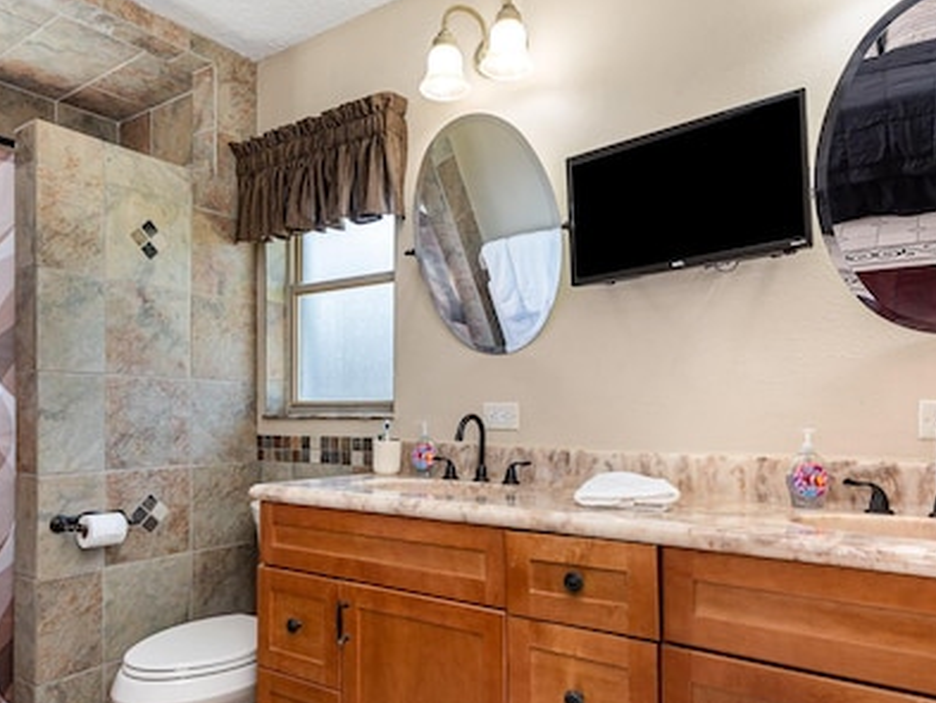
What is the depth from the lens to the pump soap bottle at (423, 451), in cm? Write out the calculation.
Edge pixels: (423, 421), (423, 475)
Real size across the view ≈ 18.2 cm
Size in the image = 475 - 421 = 54 px
Focal length ≈ 700 px
Distance from the camera = focal length · real size / size in the image = 700 · 18.2 / 54 = 235.9 cm
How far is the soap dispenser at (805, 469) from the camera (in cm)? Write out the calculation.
Edge pixels: (807, 429), (807, 508)
Real size across the view ≈ 18.3 cm
Size in the image = 508 - 429 = 79 px
Distance from the camera = focal length · real size / size in the image = 700 · 18.3 / 79 = 162.2 cm
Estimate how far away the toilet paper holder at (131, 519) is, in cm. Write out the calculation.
Edge pixels: (49, 524), (159, 520)
Real size across the view ≈ 37.5 cm
Size in the image = √((159 - 49)² + (524 - 520)²) = 110 px
Distance from the camera = focal length · real size / size in the image = 700 · 37.5 / 110 = 238.6 cm
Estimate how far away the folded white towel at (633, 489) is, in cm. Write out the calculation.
Edge pixels: (573, 493), (680, 493)
Real size across the view ≈ 24.9 cm
Size in the image = 680 - 573 = 107 px
Distance from the camera = focal length · real size / size in the image = 700 · 24.9 / 107 = 162.9 cm
